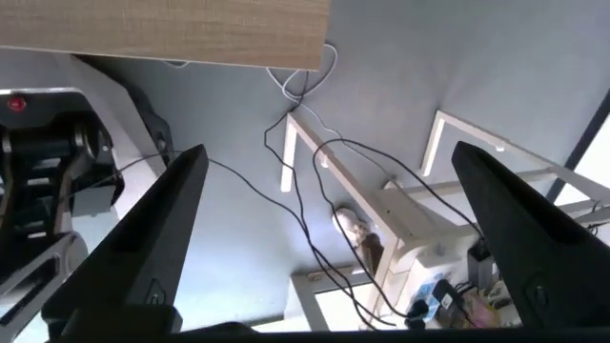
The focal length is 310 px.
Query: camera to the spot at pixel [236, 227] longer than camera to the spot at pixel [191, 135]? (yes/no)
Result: yes
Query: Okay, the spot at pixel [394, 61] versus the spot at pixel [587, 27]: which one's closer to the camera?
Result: the spot at pixel [394, 61]
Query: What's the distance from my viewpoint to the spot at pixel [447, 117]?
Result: 1.38 m
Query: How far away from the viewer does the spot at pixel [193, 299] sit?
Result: 1.42 m
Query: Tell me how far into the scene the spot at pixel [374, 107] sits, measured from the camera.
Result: 1.29 m
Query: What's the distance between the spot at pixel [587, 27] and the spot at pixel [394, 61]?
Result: 1.06 m
